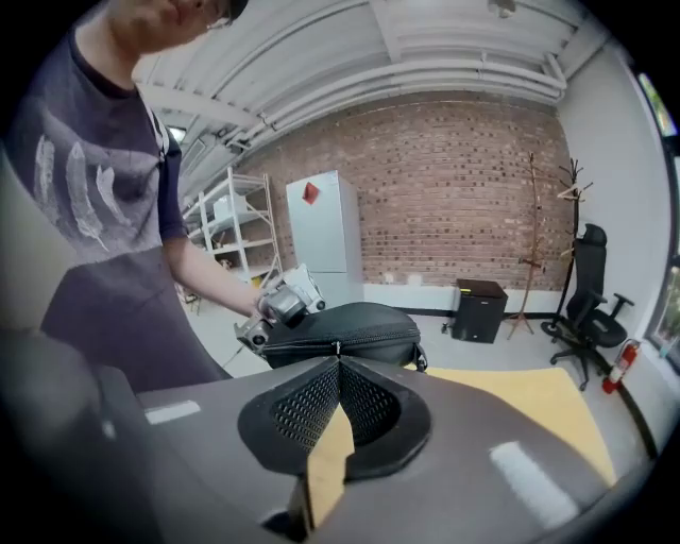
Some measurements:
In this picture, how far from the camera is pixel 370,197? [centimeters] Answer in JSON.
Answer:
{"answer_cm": 164.8}
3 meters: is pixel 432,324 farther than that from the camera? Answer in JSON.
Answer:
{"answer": false}
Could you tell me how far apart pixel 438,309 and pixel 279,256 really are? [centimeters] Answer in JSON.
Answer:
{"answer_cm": 228.8}
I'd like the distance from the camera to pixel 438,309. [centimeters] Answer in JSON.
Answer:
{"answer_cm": 169.1}
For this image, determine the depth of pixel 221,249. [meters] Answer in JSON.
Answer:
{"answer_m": 1.920}
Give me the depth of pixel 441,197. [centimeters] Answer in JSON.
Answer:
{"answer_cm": 135.9}
